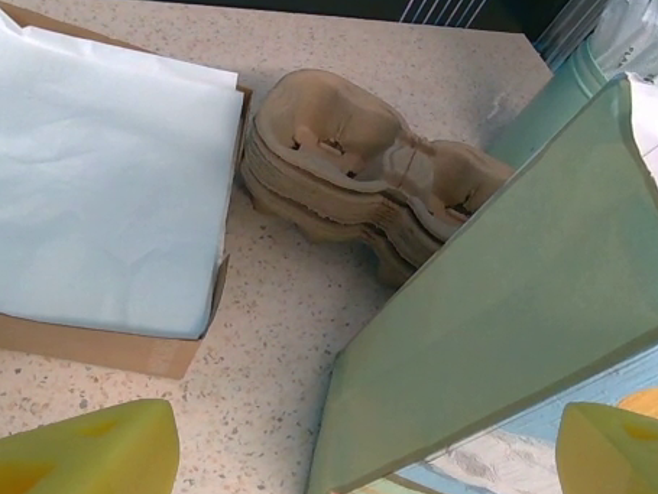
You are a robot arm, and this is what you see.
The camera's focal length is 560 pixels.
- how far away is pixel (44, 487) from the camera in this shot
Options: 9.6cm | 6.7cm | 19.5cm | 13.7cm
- 6.7cm
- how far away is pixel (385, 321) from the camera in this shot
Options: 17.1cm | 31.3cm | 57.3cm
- 31.3cm
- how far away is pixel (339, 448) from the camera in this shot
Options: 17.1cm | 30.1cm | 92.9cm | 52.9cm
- 30.1cm
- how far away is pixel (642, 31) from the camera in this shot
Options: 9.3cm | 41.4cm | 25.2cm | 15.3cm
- 41.4cm
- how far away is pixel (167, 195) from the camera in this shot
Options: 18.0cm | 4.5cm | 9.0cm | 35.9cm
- 35.9cm
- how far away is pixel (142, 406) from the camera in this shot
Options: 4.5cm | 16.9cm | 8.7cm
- 8.7cm
